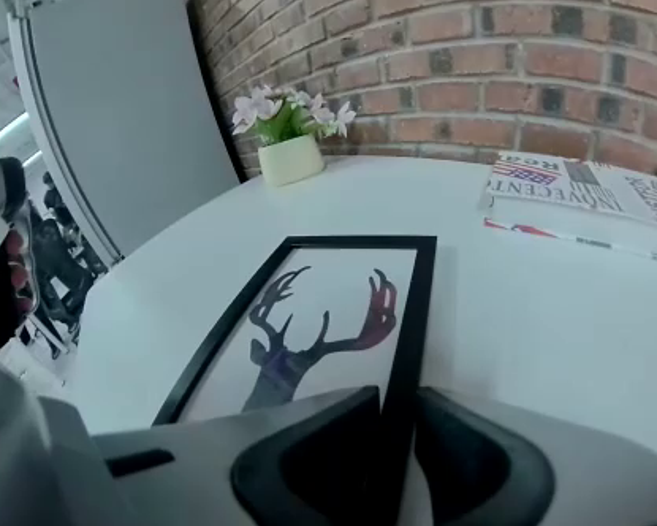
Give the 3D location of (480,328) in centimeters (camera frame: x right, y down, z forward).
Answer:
(9.5, 4.3, 12.6)

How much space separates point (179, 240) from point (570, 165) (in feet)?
1.999

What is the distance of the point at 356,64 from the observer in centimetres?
40.1

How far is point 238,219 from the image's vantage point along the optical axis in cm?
39.6

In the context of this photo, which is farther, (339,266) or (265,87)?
(265,87)

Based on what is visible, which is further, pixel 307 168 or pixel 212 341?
pixel 307 168

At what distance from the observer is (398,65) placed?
34.7 centimetres

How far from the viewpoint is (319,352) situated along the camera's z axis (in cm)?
14.9

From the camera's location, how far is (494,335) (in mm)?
119

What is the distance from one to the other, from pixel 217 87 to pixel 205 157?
11.40 inches

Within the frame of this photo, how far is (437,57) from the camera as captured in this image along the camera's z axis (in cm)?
29.0

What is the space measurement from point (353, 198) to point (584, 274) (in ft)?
0.942

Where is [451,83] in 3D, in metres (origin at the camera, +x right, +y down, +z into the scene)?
(0.181, -0.302, 0.300)

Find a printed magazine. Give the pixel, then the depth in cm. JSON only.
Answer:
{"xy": [597, 206], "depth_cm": 12.1}

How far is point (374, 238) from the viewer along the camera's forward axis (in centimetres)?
21.3

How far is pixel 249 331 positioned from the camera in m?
0.177

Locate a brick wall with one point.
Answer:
(597, 0)

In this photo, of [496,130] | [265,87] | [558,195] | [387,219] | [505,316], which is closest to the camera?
[505,316]

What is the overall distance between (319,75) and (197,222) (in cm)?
41.0
